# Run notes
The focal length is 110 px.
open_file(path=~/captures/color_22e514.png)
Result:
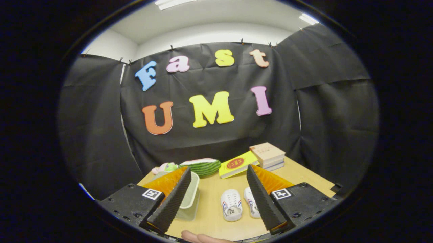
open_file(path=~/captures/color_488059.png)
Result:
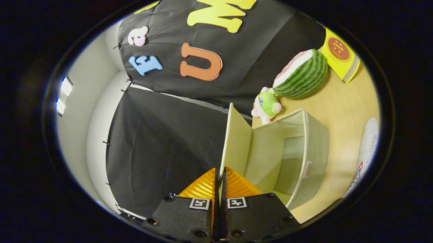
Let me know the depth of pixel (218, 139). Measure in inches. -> Approximately 38.2 in
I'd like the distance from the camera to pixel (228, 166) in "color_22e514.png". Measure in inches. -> Approximately 27.5 in
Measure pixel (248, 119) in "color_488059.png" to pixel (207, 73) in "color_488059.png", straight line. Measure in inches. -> Approximately 25.8 in
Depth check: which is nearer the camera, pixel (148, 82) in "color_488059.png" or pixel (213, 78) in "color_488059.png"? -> Pixel (213, 78) in "color_488059.png"
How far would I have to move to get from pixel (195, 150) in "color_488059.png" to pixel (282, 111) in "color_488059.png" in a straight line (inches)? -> Approximately 30.0 in
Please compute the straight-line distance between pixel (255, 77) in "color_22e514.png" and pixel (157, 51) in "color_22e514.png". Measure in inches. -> Approximately 50.7 in
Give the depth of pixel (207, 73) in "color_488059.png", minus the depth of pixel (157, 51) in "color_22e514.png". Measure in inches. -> -9.3 in
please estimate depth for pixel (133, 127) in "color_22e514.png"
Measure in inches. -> Approximately 33.6 in
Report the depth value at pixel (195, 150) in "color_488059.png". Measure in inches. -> Approximately 35.6 in
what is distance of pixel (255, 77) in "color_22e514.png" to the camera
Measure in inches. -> Approximately 37.4 in
